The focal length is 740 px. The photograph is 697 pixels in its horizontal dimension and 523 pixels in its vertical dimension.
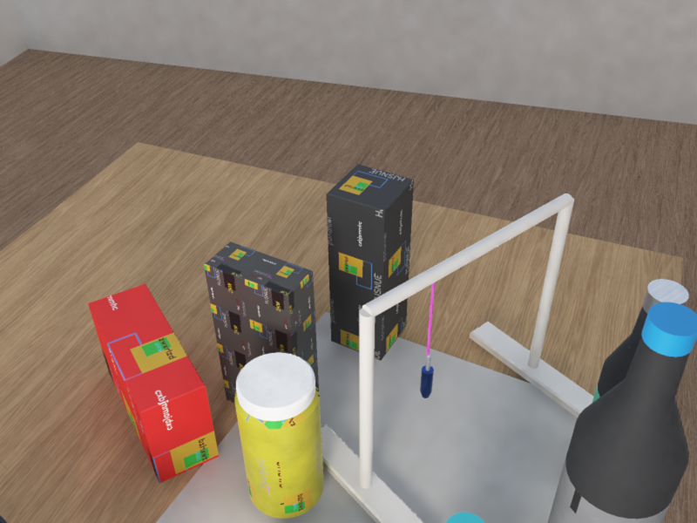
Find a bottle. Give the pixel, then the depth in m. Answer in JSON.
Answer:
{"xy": [632, 433], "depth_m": 0.477}

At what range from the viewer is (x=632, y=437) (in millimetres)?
478

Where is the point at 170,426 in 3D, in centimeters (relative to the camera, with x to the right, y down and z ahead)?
(-16.2, 15.0, 67.2)

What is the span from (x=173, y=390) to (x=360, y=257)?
0.226m

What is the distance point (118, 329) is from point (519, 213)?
2.070 metres

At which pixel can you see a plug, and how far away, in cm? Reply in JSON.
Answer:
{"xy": [426, 378], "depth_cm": 65.8}

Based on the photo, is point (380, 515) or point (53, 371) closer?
point (380, 515)

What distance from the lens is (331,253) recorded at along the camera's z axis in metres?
0.773

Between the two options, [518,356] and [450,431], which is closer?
[450,431]

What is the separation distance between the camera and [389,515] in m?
0.665

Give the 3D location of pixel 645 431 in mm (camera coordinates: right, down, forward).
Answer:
(190, 109, 474)

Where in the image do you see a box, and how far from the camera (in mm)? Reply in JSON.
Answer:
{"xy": [260, 309], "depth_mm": 669}

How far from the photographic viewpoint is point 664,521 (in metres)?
1.659

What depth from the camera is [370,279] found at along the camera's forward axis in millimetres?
765

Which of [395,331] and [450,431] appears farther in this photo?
[395,331]

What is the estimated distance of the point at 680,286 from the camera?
572 millimetres

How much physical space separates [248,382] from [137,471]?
0.200m

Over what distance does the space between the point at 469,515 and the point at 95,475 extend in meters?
0.389

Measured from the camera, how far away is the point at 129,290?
2.529 feet

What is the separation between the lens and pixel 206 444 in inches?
28.02
